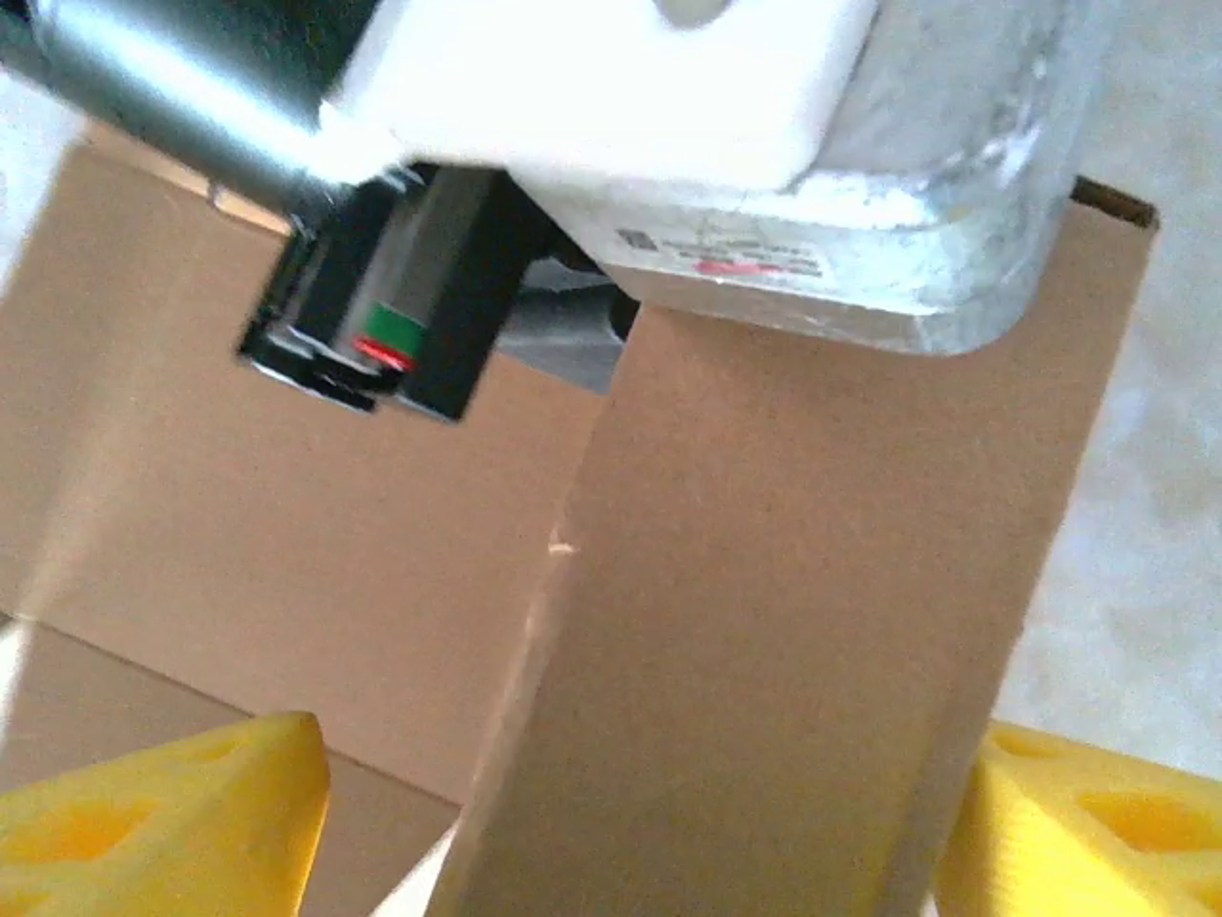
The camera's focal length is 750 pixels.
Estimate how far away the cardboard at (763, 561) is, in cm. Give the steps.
True size ≈ 4.6 cm
Opposite edges: (571, 498), (1010, 644)
Apparent size = √((1010 - 571)² + (644 - 498)²) = 463 px
Depth = focal length × true size / apparent size = 750 × 4.6 / 463 = 7.5 cm
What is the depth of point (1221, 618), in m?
0.219
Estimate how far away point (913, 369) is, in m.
0.074
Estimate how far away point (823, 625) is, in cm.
7.4
